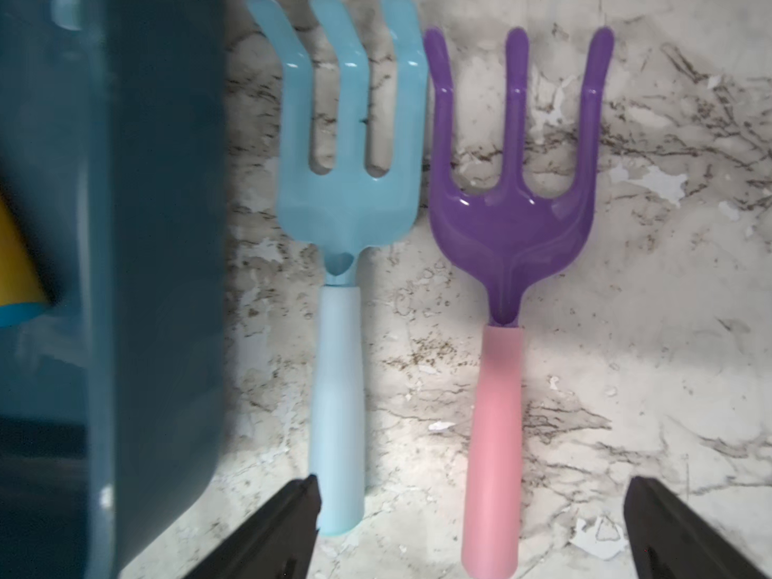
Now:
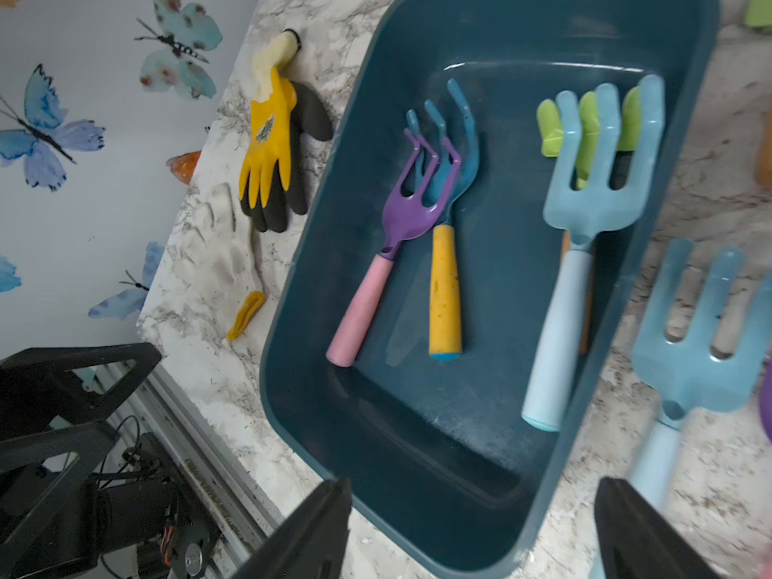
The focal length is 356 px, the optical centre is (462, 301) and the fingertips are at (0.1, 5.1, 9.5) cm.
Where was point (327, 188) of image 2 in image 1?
out of view
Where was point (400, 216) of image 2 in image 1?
out of view
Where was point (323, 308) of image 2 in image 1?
out of view
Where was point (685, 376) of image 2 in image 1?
[349, 215]
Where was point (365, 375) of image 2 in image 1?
out of view
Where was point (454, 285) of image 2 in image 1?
out of view
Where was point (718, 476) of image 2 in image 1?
[418, 323]
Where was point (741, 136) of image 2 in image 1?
out of view
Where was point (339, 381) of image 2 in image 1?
out of view
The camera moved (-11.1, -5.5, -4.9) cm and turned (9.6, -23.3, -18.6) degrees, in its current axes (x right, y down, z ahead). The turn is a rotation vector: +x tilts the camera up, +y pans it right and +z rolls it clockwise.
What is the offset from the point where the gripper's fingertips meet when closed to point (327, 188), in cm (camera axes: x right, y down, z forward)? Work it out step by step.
Match in image 1: out of view, so can't triangulate
Depth ≈ 28.8 cm
Right of the camera ≈ -10.9 cm
Down from the camera ≈ -8.6 cm
From the fingertips = (right, down, depth) − fingertips = (-10.9, -8.6, 28.8) − (0.1, 5.1, 9.5) = (-11.0, -13.7, 19.3) cm
Between the fingers? no
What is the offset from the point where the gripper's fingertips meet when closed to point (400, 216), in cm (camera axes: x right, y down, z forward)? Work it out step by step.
Match in image 1: out of view, so can't triangulate
Depth ≈ 31.7 cm
Right of the camera ≈ -5.5 cm
Down from the camera ≈ -7.1 cm
From the fingertips = (right, down, depth) − fingertips = (-5.5, -7.1, 31.7) − (0.1, 5.1, 9.5) = (-5.6, -12.2, 22.2) cm
Between the fingers? no
